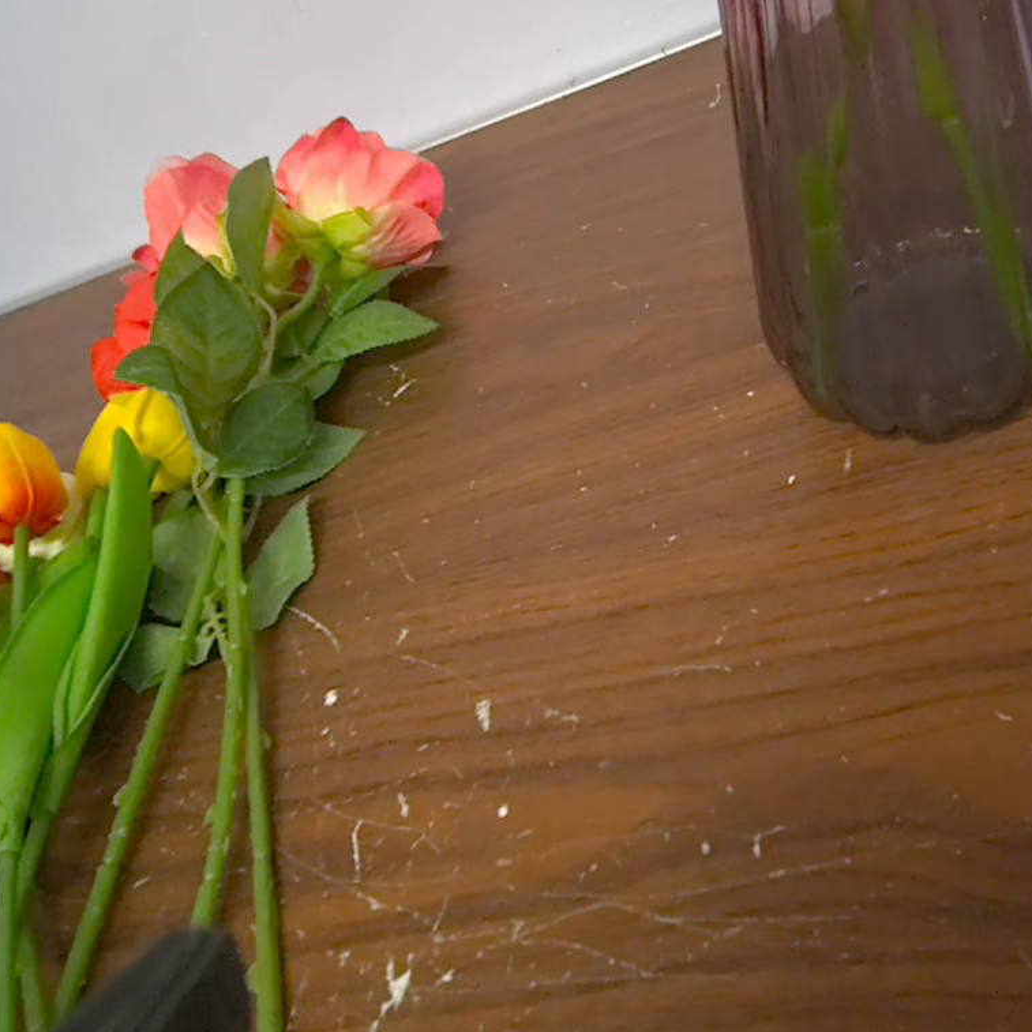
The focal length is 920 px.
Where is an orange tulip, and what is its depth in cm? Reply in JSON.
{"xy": [15, 481], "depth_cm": 35.2}
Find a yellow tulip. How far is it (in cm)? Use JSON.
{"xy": [142, 413], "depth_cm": 36.4}
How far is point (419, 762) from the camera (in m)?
0.27
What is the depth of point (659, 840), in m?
0.23
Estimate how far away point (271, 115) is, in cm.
54.8
